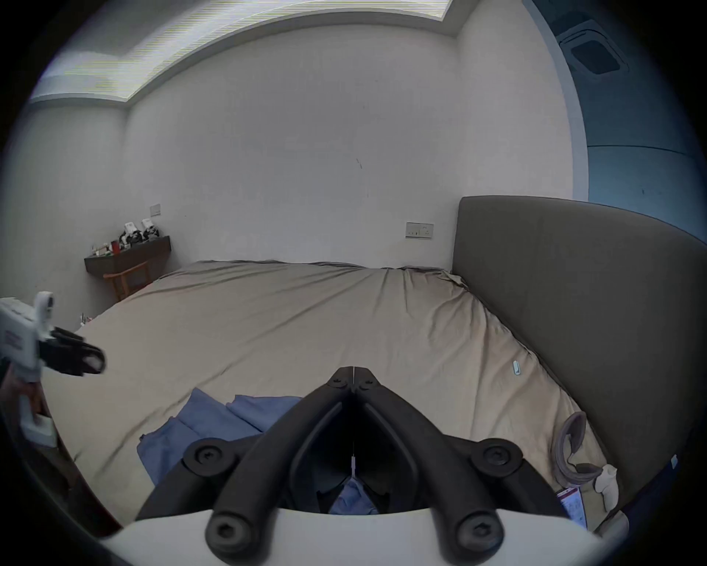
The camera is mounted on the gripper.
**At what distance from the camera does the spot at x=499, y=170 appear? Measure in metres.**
0.851m

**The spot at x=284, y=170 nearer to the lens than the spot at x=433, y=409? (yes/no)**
no

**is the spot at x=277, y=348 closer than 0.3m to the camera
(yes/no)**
no

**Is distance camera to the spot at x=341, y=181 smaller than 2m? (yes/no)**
yes

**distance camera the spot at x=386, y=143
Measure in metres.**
1.071m

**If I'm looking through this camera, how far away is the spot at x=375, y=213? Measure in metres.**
1.237m

